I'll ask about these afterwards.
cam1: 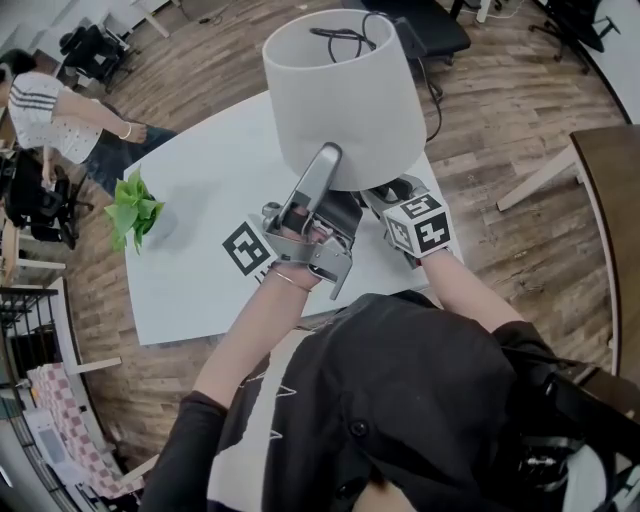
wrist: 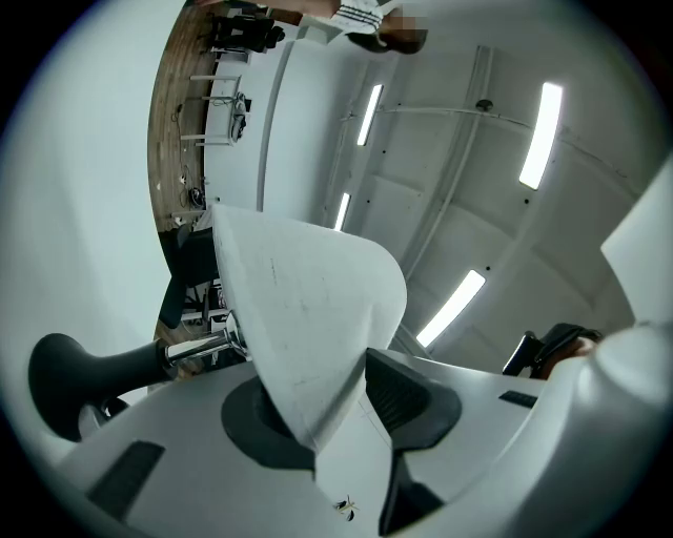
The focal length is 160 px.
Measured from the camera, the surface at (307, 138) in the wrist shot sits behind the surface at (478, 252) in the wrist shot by 1.1 m.
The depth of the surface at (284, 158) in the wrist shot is 3.0 m.
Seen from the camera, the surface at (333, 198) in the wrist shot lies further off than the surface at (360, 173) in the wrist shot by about 0.8 m.
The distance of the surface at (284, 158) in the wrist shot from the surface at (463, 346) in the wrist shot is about 5.0 m.
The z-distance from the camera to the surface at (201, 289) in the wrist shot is 2.0 m.
